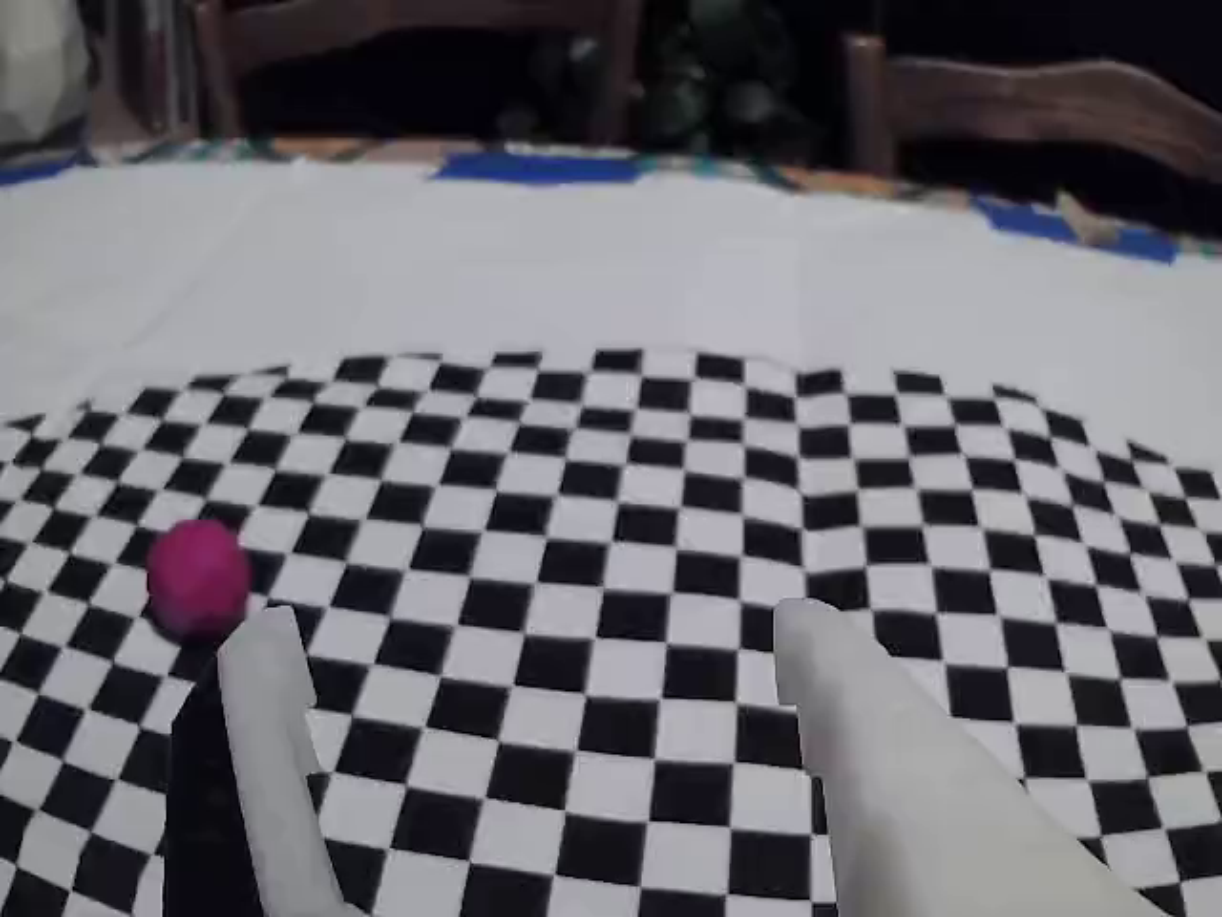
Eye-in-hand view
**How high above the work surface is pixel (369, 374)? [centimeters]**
0.0 cm

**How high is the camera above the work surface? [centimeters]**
21.3 cm

